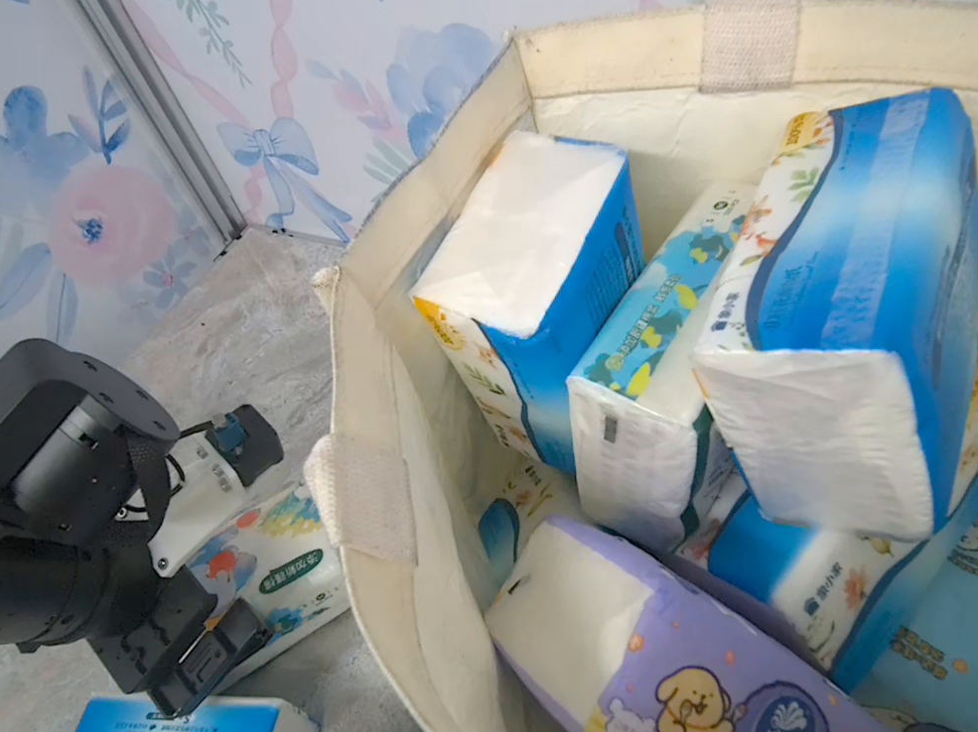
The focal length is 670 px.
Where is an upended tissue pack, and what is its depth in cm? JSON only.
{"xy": [834, 360], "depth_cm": 19.9}
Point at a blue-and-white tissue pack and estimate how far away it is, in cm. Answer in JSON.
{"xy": [648, 446], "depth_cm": 26.7}
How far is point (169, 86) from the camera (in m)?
0.74
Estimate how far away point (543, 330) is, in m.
0.26
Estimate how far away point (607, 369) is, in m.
0.27
